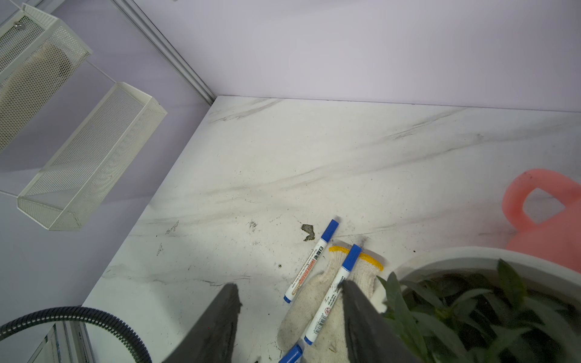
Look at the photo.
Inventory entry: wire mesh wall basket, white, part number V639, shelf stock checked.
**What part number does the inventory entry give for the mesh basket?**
The part number given for the mesh basket is V639.

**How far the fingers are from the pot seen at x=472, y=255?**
134 mm.

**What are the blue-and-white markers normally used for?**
They are normally used for writing or drawing, for example on a whiteboard.

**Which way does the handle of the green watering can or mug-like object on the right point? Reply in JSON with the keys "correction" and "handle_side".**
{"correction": "the object is pink or coral, not green", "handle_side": "left"}

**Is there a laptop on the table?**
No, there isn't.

